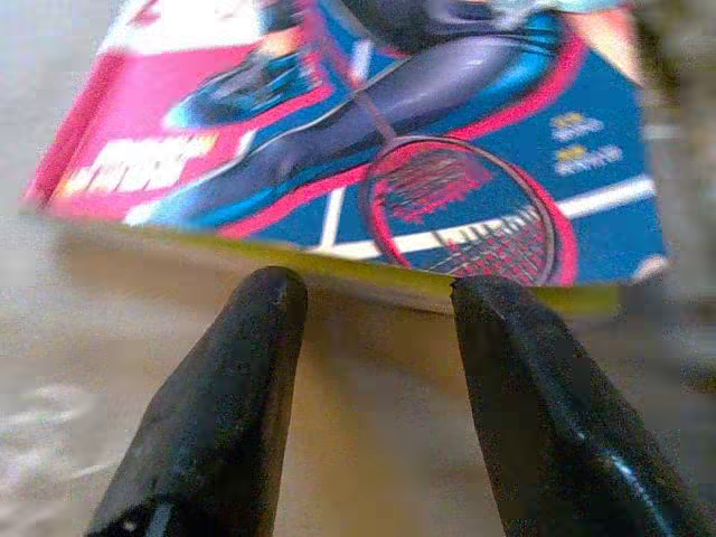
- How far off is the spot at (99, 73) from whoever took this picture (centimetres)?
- ~13.5 centimetres
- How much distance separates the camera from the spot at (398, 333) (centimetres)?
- ~10.4 centimetres
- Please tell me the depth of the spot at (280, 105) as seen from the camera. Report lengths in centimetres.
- ~12.3 centimetres
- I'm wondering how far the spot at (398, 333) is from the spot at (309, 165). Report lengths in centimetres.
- ~4.7 centimetres
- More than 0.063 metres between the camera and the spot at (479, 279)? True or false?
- true
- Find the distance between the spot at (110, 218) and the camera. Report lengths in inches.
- ~4.4 inches
